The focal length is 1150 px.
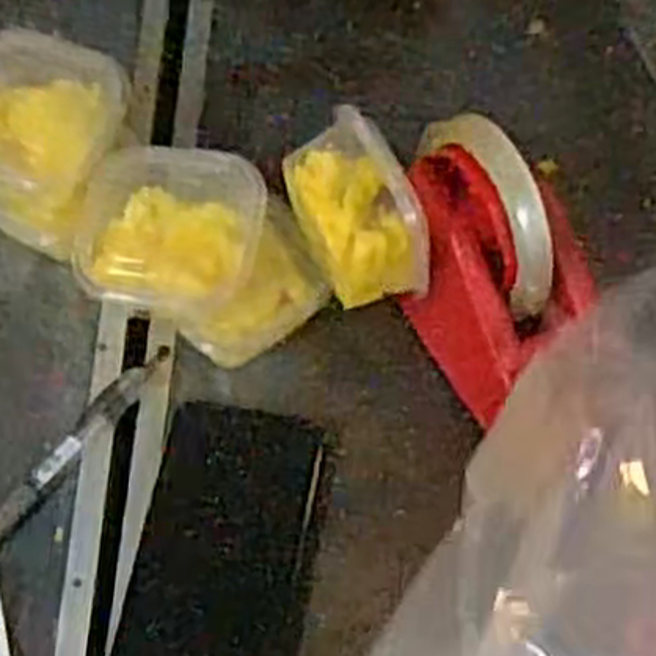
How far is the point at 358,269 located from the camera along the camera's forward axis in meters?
0.501

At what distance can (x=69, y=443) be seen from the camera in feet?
1.716

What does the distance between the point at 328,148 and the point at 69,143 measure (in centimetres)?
11.5

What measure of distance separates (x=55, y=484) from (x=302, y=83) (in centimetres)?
26.8

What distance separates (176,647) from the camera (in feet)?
1.619

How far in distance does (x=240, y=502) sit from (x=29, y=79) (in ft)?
0.710

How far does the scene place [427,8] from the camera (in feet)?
2.199

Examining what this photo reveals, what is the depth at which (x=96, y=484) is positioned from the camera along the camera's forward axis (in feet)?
1.701

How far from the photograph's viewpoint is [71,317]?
1.857 ft

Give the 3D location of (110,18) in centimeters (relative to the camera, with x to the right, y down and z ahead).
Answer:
(-12.2, -17.1, 64.6)

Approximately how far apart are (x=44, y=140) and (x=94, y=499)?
0.545ft

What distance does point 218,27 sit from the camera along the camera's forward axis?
2.165 feet

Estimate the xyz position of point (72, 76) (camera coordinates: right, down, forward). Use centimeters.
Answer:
(-11.7, -11.4, 52.9)

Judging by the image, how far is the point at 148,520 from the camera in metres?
0.512

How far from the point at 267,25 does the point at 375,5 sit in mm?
63

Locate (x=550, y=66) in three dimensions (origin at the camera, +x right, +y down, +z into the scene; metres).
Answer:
(0.116, -0.136, 0.634)

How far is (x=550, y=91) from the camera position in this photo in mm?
634

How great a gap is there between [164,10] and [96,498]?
293mm
